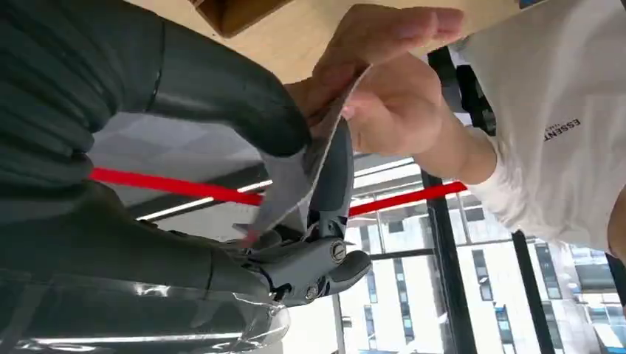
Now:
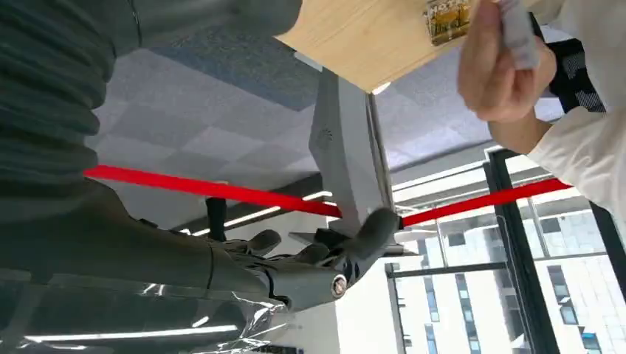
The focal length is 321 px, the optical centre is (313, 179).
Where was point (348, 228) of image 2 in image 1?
[290, 222]
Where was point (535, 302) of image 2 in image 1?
[458, 283]
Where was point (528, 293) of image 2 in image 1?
[452, 275]
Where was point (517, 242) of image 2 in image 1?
[443, 230]
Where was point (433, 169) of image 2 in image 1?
[376, 162]
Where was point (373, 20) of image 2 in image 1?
[309, 49]
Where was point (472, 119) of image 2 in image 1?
hidden
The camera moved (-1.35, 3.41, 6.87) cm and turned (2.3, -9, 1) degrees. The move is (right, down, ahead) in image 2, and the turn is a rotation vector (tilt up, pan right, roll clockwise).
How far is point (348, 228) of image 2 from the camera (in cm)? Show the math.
In image 1: (290, 222)
Lens distortion: small
With the camera's turn undone = (290, 222) rotated by (-2.3, 9, -1) degrees = (341, 235)
Parallax in x = 341 − 348 = -7 px, too small to triangulate
Estimated depth ≈ 121.5 cm
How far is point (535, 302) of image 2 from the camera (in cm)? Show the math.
In image 1: (458, 283)
Lens distortion: small
With the camera's turn undone = (458, 283) rotated by (-2.3, 9, -1) degrees = (529, 304)
Parallax in x = 529 − 535 = -6 px, too small to triangulate
Estimated depth ≈ 243.6 cm
